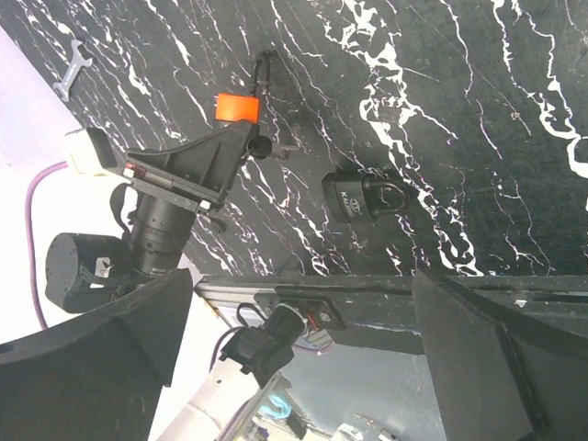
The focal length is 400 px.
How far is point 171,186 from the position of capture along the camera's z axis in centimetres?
39.0

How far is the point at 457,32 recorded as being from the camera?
279 mm

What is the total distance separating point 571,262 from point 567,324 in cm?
8.8

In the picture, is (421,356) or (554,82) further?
(421,356)

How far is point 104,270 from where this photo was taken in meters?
0.366

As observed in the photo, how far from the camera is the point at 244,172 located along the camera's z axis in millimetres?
533

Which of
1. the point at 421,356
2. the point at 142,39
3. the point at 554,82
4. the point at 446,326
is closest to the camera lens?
the point at 446,326

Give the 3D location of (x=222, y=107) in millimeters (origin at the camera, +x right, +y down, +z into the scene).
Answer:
(-71, -112, 400)

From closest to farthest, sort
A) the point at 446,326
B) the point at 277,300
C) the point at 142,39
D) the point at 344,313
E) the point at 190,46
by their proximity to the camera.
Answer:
the point at 446,326 → the point at 190,46 → the point at 142,39 → the point at 344,313 → the point at 277,300

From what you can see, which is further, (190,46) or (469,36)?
(190,46)

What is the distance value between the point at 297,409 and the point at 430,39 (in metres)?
1.030

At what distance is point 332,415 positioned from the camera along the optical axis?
96.1 centimetres

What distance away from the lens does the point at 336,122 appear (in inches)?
15.45

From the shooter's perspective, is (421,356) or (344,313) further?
(344,313)

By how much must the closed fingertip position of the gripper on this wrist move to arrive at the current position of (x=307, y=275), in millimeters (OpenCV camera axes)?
(23, 64, 459)

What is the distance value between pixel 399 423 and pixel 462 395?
29.96 inches

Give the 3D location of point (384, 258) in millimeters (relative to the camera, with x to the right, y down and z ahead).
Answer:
(110, 46, 480)

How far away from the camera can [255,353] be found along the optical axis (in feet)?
1.959

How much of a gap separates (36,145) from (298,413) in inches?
35.91

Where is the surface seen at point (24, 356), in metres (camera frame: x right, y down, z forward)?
(-0.047, 0.023, 0.070)

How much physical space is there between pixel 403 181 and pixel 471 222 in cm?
7.5

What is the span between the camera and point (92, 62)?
1.904ft

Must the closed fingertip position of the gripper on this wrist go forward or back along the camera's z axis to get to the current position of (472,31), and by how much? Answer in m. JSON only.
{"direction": "forward", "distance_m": 0.123}

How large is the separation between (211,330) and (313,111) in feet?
2.255

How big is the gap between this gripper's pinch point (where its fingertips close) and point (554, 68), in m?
0.239

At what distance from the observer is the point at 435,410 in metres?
0.643

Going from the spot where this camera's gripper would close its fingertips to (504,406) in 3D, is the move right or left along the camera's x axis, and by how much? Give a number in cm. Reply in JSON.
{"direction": "right", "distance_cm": 4.6}
